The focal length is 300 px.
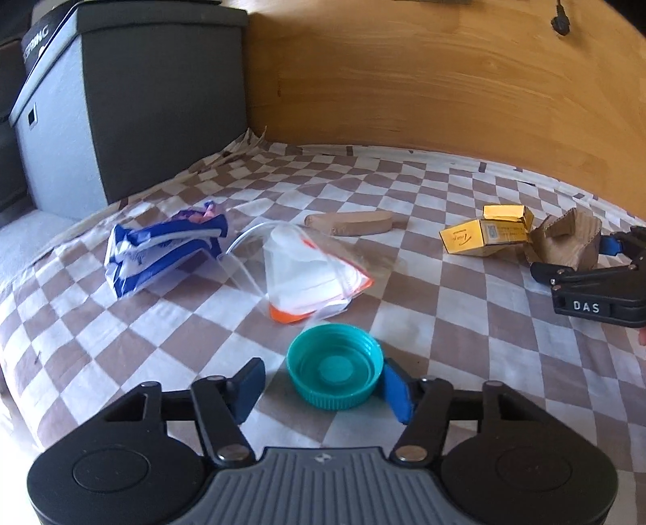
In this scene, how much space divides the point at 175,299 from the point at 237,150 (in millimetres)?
428

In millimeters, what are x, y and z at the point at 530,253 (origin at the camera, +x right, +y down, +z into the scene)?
(206, -41, 245)

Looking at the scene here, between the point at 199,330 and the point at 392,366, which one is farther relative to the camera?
the point at 199,330

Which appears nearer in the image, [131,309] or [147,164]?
[131,309]

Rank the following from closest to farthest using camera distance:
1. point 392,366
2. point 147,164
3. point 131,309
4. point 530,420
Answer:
point 530,420
point 392,366
point 131,309
point 147,164

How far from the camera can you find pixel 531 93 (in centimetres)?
31.7

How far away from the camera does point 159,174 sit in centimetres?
40.6

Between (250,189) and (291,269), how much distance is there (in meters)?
0.246

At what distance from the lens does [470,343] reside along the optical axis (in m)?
0.175

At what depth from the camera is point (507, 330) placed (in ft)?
0.597

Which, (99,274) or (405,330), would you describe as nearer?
(405,330)

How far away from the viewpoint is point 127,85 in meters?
0.286

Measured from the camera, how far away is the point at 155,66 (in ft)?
1.015

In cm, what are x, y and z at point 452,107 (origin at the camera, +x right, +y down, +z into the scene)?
(21.9, -31.5, 40.1)

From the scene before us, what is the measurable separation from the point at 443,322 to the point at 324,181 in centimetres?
30.1

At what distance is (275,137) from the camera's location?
1.872ft

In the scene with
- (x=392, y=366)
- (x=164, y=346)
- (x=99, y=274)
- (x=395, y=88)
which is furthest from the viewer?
(x=395, y=88)

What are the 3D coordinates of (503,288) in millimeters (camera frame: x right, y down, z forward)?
(150, -5, 217)

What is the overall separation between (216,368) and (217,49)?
22.19 inches

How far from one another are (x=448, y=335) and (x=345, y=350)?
70 millimetres

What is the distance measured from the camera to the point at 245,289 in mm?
223

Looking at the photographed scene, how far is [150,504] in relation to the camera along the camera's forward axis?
3.9 centimetres

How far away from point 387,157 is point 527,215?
1.040ft
